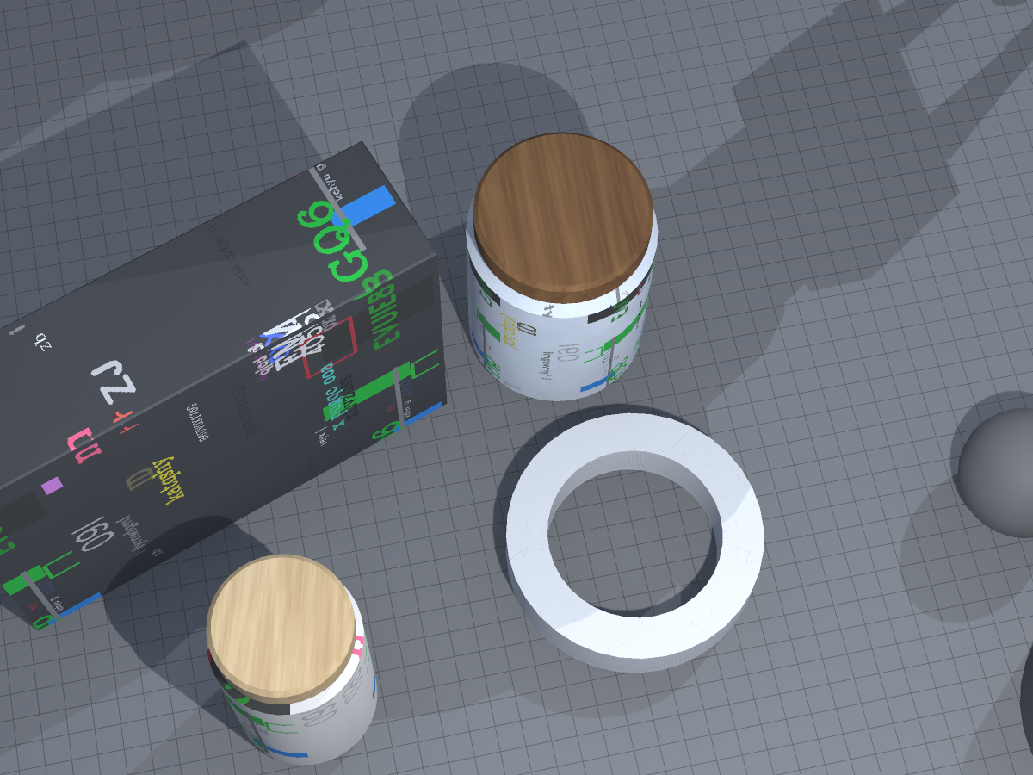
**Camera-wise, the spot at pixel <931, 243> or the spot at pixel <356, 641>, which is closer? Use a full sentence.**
The nearer to the camera, of the spot at pixel <931, 243> and the spot at pixel <356, 641>, is the spot at pixel <356, 641>.

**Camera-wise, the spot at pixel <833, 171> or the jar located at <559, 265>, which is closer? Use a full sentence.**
The nearer to the camera, of the spot at pixel <833, 171> and the jar located at <559, 265>, is the jar located at <559, 265>.

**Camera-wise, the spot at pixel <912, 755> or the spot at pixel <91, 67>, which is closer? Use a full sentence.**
The nearer to the camera, of the spot at pixel <912, 755> and the spot at pixel <91, 67>, is the spot at pixel <912, 755>.

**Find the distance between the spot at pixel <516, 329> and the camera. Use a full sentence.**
The spot at pixel <516, 329> is at a depth of 32.2 in.

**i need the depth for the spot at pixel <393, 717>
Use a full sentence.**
Measured from the camera, the spot at pixel <393, 717> is 32.6 in away.

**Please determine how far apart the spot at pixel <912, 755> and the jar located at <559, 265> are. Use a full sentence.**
A string stretched from the spot at pixel <912, 755> to the jar located at <559, 265> would measure 10.2 in.

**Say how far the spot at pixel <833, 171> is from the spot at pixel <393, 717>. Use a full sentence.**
Between the spot at pixel <833, 171> and the spot at pixel <393, 717>, the distance is 13.3 in.

